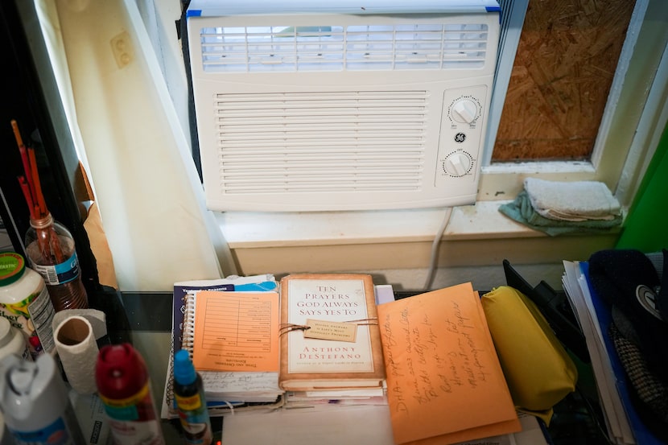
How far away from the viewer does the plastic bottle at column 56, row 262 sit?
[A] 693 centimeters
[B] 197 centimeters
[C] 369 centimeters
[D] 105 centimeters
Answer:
[D]
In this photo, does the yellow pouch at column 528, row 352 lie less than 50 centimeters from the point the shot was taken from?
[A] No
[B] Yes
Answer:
[A]
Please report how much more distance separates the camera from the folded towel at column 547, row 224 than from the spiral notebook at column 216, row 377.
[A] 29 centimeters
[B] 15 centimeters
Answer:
[A]
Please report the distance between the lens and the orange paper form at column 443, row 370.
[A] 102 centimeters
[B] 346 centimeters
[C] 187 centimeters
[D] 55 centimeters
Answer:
[A]
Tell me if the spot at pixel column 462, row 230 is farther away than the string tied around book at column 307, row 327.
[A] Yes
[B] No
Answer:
[A]
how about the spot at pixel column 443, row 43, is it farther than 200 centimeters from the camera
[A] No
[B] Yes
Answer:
[A]
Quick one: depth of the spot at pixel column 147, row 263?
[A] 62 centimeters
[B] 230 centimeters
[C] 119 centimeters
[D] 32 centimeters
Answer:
[C]
